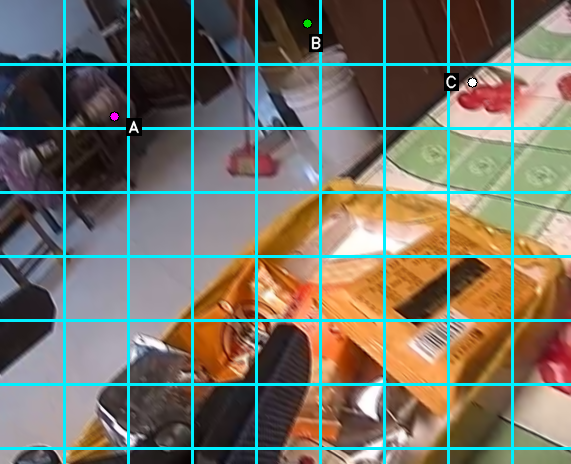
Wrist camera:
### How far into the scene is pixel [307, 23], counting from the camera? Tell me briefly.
Close to 206 cm.

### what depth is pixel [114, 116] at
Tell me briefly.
I'd say 322 cm.

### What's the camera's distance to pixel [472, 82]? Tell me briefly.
44 cm.

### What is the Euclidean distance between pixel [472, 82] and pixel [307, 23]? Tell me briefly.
177 cm

